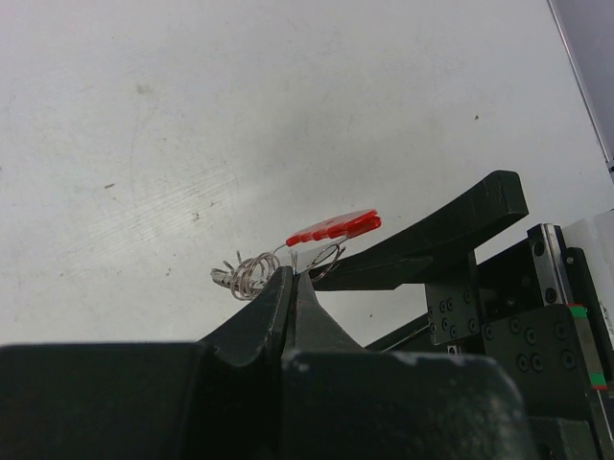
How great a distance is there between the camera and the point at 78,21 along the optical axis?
45.8 cm

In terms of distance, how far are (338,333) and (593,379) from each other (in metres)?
0.10

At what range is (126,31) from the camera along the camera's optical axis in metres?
0.47

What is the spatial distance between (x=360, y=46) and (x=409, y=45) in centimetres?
7.5

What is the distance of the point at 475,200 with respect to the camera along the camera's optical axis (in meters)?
0.17

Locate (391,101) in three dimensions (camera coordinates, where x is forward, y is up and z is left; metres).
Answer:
(0.539, 0.191, -0.125)

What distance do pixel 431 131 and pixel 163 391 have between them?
0.58 metres

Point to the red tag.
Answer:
[336,226]

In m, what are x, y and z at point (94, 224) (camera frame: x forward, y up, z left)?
(0.467, 0.012, 0.263)

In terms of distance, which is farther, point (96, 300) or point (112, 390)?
point (96, 300)

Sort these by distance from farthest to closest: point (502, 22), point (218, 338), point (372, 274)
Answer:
point (502, 22) > point (372, 274) > point (218, 338)

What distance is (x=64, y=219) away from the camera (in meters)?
0.46

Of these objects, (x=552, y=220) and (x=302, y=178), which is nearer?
(x=302, y=178)

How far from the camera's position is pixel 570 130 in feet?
1.97

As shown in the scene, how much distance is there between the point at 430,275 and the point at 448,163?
0.41 meters

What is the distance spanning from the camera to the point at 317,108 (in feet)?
1.70

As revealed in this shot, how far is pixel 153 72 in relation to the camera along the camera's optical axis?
1.561 ft

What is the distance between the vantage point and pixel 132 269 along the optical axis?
47.7 centimetres
